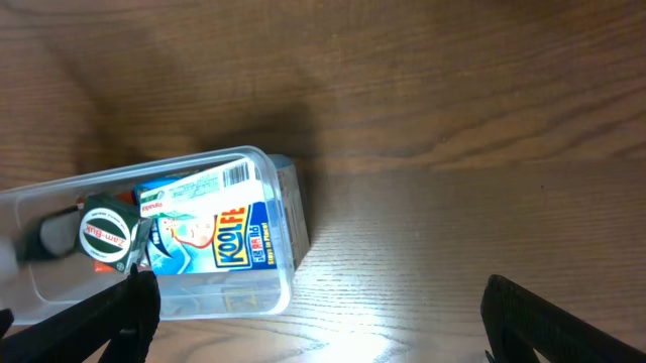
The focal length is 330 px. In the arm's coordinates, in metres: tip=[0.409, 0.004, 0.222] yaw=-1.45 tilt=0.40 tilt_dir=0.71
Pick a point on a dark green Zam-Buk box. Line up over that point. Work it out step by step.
Dark green Zam-Buk box: at (113, 231)
Where the gripper would land: (375, 193)
Offset right in the image ~ -0.250 m
Offset up in the image ~ -0.039 m
Image right, in the arm's axes = (cos(yaw), sin(yaw)) = (cos(-1.45), sin(-1.45)) = (0.121, -0.993)
Image up, in the arm's axes = (-sin(yaw), cos(yaw)) = (0.993, 0.121)
Move = offset right * image right + offset up * image up = -0.250 * (0.121, -0.993) + (-0.039) * (0.993, 0.121) = (-0.069, 0.244) m
Goal = tip + move = (0.409, 0.004) + (-0.069, 0.244) = (0.340, 0.248) m
Distance to move = sqrt((-0.069)**2 + 0.244**2) = 0.254 m
Lined up already (within 0.02 m)? 0.254 >= 0.02, so no
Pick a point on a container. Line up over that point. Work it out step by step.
Container: at (57, 282)
Where the gripper would land: (375, 193)
Offset right in the image ~ -0.351 m
Offset up in the image ~ -0.109 m
Image right, in the arm's axes = (cos(yaw), sin(yaw)) = (cos(-1.45), sin(-1.45)) = (0.121, -0.993)
Image up, in the arm's axes = (-sin(yaw), cos(yaw)) = (0.993, 0.121)
Move = offset right * image right + offset up * image up = -0.351 * (0.121, -0.993) + (-0.109) * (0.993, 0.121) = (-0.151, 0.335) m
Goal = tip + move = (0.409, 0.004) + (-0.151, 0.335) = (0.258, 0.339) m
Distance to move = sqrt((-0.151)**2 + 0.335**2) = 0.367 m
Lined up already (within 0.02 m)? 0.367 >= 0.02, so no
